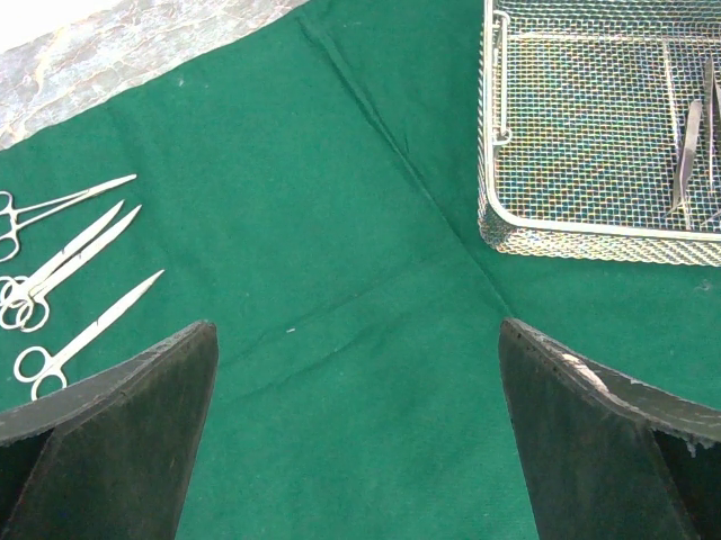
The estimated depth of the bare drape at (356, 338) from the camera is 36.7 centimetres.
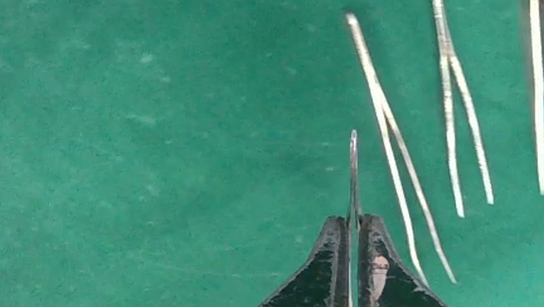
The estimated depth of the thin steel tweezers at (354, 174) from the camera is 19.5 centimetres.
